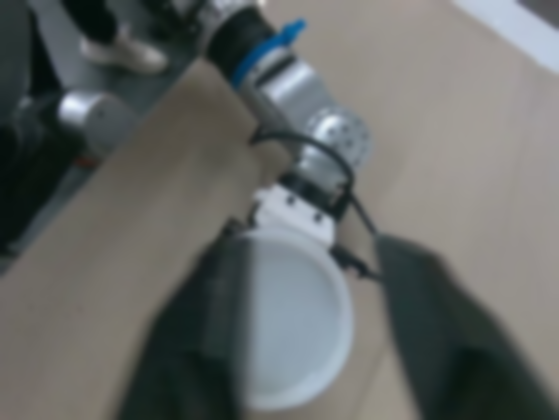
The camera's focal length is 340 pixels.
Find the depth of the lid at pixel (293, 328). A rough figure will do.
14 cm.
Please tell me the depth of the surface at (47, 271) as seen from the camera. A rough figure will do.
26 cm.
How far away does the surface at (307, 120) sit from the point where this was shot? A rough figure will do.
27 cm.
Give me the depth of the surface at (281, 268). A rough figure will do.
14 cm.
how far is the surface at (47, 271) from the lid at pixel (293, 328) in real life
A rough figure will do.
22 cm.
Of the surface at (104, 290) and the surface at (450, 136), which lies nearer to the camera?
The surface at (104, 290).
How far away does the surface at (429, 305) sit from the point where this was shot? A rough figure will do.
7 cm.
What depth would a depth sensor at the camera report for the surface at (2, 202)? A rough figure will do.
33 cm.
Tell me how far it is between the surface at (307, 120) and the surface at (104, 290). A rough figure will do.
21 cm.
